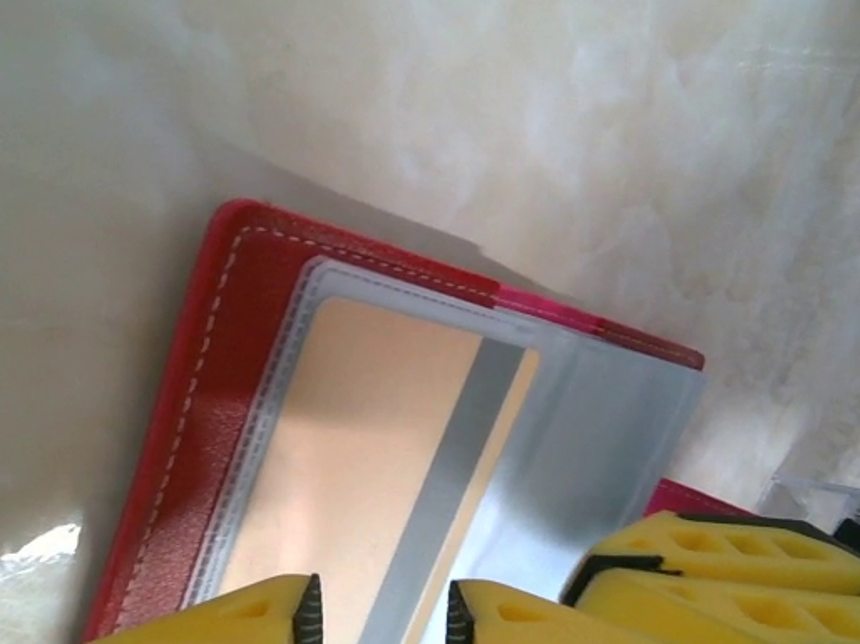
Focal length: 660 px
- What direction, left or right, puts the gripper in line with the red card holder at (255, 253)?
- left
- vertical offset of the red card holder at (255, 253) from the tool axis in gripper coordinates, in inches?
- 1.8 inches up
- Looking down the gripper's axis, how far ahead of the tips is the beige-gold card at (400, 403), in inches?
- 1.5 inches
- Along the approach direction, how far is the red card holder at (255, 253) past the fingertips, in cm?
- 1.7 centimetres
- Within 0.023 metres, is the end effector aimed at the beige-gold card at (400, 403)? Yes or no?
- yes
